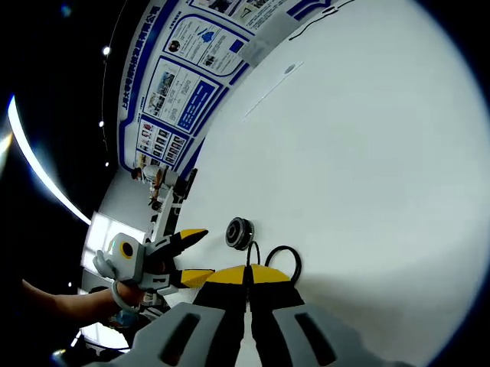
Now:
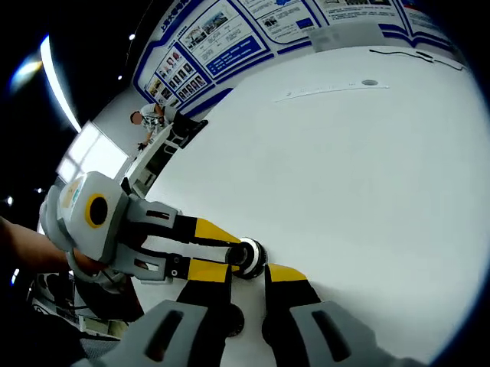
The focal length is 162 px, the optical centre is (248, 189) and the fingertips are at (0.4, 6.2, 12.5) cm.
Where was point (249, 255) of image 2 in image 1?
[237, 226]
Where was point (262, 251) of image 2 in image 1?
[248, 223]
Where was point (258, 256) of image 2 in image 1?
[242, 224]
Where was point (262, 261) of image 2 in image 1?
[247, 227]
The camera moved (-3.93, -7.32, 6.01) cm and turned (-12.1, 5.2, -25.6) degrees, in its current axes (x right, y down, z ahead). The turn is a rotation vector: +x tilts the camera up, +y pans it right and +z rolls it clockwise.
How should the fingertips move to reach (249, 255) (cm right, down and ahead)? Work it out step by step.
Same point in image 1: (237, 226)
Lens distortion: small
Corrected for the turn = (237, 226) rotated by (12.1, -5.2, 25.6) degrees = (216, 181)
Shift in y = 181 - 255 = -74 px
Pixels from centre = 181 - 189 = -8 px
Depth = (focal length * move down - pixels from centre * move ahead) / shift = (162 * (-7.32) - (-8) * 6.01) / (-74) = (-1185.84 - (-48.08)) / (-74) = -1137.76 / (-74) = 15.4 cm
Right of the camera: about 0.2 cm
Down from the camera: about 6.7 cm
Offset = (right, down, depth) - fingertips = (0.2, 6.7, 15.4) - (0.4, 6.2, 12.5) = (-0.2, 0.5, 2.9) cm
Between the fingers? no
